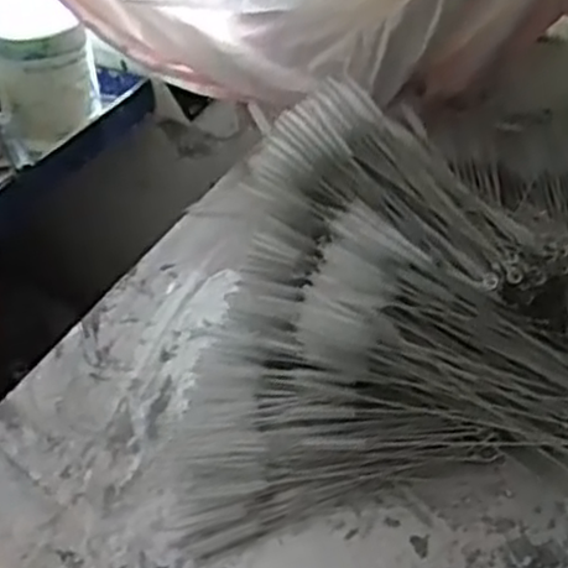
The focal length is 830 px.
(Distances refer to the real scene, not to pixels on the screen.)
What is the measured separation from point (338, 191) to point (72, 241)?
78.0cm

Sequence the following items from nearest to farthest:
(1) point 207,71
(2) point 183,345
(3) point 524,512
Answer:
(3) point 524,512, (2) point 183,345, (1) point 207,71

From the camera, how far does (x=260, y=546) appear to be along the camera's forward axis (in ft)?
1.932

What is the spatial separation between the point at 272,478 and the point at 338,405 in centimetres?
7.5

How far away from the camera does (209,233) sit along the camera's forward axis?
82.2 cm

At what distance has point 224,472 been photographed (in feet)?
2.029

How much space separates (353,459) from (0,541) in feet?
0.874

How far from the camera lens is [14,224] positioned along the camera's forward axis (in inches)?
52.65

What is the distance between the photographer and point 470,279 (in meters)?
0.657

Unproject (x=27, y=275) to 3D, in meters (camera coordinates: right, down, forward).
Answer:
(-0.421, -0.010, 1.422)

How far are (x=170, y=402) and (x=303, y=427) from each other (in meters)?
0.118

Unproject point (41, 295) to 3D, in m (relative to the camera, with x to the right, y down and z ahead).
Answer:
(-0.407, 0.023, 1.444)

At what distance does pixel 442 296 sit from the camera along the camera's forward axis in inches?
25.75

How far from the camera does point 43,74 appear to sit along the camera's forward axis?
3.092ft

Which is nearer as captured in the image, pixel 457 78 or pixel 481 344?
pixel 481 344

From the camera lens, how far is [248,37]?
87.7cm

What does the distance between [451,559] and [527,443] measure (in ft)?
0.360

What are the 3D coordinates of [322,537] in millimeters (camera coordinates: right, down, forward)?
(28, 185, 586)

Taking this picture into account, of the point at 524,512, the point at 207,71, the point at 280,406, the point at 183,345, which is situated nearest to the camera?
the point at 524,512

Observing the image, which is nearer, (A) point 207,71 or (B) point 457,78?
(B) point 457,78

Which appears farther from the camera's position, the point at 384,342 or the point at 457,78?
the point at 457,78

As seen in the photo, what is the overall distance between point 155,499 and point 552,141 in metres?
0.475

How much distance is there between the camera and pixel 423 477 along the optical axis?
0.607m
